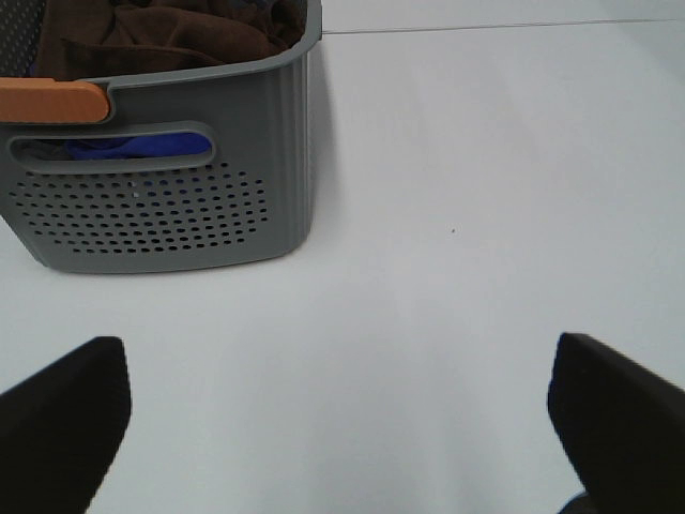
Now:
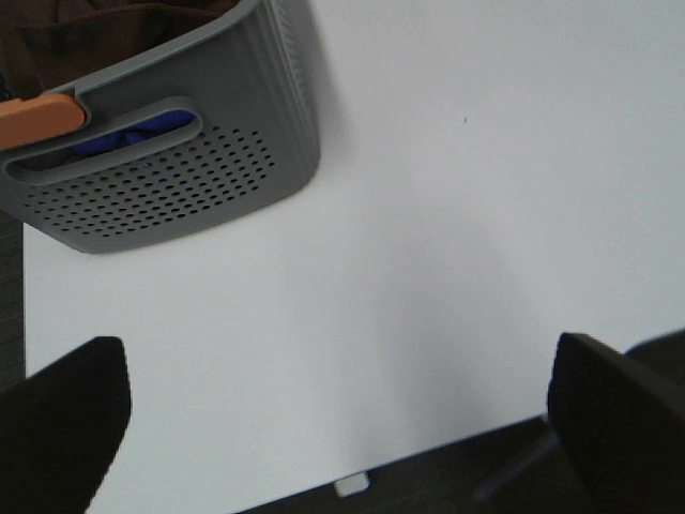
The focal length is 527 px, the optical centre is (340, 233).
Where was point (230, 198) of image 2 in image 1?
[213, 244]
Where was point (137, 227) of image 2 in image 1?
[111, 249]
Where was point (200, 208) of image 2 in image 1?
[181, 246]
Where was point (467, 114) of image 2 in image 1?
[455, 226]
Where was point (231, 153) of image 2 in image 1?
[230, 195]
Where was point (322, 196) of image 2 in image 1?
[303, 267]
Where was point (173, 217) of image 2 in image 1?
[151, 249]
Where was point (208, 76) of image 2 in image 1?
[234, 110]
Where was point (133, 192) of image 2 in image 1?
[122, 208]
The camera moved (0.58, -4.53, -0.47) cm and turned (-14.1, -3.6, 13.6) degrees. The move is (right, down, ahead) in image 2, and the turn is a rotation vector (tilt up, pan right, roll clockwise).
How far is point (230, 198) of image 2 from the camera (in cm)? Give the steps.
In image 1: (213, 244)
Lens distortion: small
Corrected for the turn = (213, 244) rotated by (14.1, 3.6, -13.6) degrees = (236, 140)
Parallax in y = 140 - 198 = -58 px
Pixels from centre = 140 - 233 = -93 px
Depth = (focal length * move down - pixels from centre * move ahead) / parallax = (527 * (-4.53) - (-93) * (-0.47)) / (-58) = (-2387.31 - 43.71) / (-58) = -2431.02 / (-58) = 41.9 cm
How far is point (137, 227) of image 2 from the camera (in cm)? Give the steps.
In image 1: (111, 249)
Lens distortion: small
Corrected for the turn = (111, 249) rotated by (14.1, 3.6, -13.6) degrees = (142, 170)
Parallax in y = 170 - 227 = -57 px
Pixels from centre = 170 - 233 = -63 px
Depth = (focal length * move down - pixels from centre * move ahead) / parallax = (527 * (-4.53) - (-63) * (-0.47)) / (-57) = (-2387.31 - 29.61) / (-57) = -2416.92 / (-57) = 42.4 cm
